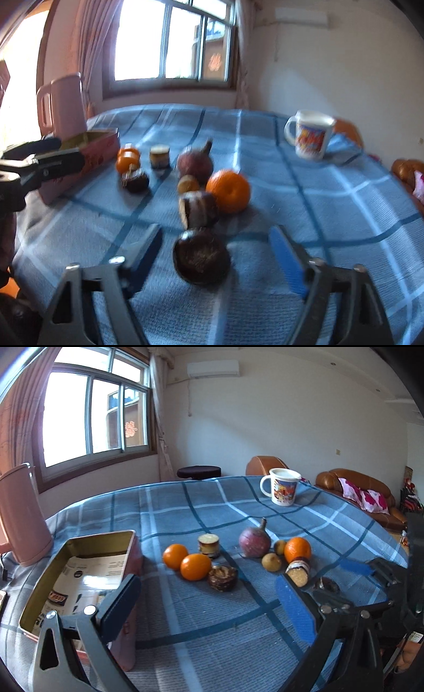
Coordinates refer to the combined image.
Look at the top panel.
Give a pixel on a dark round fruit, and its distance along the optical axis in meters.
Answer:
(201, 256), 0.103 meters

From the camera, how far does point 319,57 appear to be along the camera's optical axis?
1.51m

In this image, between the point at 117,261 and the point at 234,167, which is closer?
the point at 117,261

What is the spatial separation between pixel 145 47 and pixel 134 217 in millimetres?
1620

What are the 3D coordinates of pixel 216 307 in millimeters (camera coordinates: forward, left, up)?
(87, -2, -91)

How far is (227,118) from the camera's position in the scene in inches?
17.46

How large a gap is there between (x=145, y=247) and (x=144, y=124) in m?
0.44

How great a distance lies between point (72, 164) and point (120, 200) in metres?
0.10

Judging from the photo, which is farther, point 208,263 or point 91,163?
point 91,163

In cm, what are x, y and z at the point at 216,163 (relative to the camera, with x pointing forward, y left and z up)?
(28.3, -0.8, 1.6)

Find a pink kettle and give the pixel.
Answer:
(65, 105)

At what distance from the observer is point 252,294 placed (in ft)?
0.31

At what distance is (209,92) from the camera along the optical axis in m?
1.85

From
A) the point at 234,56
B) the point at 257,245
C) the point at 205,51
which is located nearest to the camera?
the point at 257,245

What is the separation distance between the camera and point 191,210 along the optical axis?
0.14 meters

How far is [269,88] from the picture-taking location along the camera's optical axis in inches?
85.94

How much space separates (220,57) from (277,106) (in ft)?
3.55

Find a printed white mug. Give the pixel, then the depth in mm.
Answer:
[312,135], 306 mm

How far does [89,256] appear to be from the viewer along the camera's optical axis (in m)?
0.11

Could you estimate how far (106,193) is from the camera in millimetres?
190

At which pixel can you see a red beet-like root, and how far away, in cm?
[195,163], 20.5 cm
